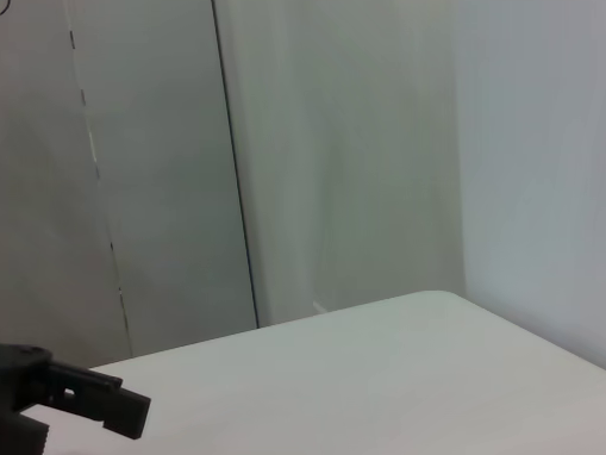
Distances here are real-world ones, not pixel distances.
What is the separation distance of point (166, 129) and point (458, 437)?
1.47 m

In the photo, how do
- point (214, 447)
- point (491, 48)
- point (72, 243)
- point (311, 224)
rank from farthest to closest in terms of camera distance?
point (72, 243)
point (311, 224)
point (491, 48)
point (214, 447)

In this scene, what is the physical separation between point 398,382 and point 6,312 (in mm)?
1560

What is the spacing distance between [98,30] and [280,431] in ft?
4.75

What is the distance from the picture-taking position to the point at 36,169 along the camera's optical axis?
1858 millimetres

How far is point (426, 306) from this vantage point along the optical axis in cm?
81.7

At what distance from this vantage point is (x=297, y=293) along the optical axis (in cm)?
159.2

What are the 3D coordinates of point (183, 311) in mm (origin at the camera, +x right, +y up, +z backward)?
(-329, -232, -2007)

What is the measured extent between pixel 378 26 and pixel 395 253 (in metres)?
0.33

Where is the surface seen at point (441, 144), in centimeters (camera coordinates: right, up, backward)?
(17.4, 10.4, -90.2)

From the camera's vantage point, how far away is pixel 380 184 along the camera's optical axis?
3.567 feet

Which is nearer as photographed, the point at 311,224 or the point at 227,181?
the point at 311,224

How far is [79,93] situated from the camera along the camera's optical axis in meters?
1.82

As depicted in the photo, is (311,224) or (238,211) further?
(238,211)

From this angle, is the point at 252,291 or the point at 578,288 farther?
the point at 252,291

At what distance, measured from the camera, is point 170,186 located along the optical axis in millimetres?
1913

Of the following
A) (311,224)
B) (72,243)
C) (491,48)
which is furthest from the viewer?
(72,243)

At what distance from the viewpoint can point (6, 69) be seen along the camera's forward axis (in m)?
1.78

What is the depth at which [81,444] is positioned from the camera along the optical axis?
583mm

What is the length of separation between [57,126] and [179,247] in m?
0.43

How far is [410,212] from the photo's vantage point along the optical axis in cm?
101.8

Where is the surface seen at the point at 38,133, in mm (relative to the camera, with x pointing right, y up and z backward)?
(-662, 235, -1835)

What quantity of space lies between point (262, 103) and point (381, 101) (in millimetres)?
561
